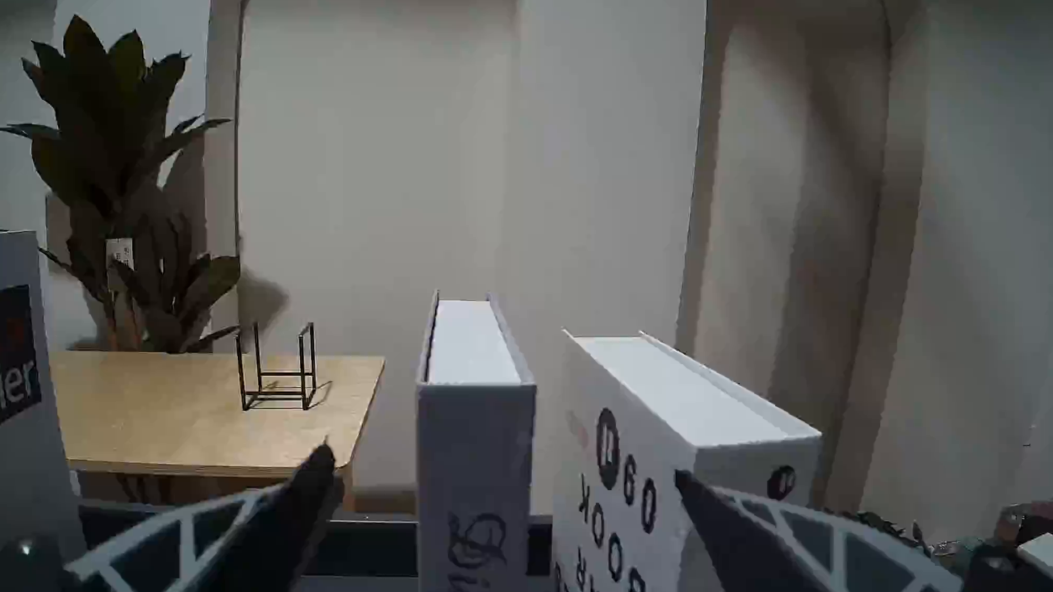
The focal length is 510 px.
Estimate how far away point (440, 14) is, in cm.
137.6
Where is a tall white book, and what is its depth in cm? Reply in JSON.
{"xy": [474, 384], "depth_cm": 12.6}
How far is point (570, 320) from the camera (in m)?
1.416
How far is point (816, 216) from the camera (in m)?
1.617
